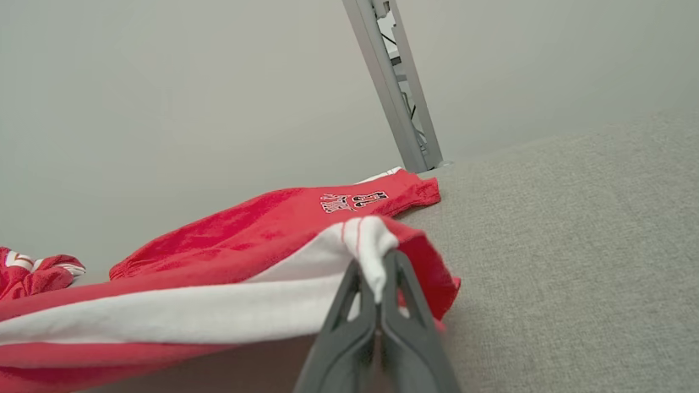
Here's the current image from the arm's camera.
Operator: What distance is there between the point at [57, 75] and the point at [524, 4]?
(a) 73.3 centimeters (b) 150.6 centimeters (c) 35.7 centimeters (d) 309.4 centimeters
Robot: a
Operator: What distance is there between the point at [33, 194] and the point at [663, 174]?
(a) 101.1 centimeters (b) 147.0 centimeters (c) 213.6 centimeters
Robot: a
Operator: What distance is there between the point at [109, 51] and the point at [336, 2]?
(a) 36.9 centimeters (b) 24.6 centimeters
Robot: a
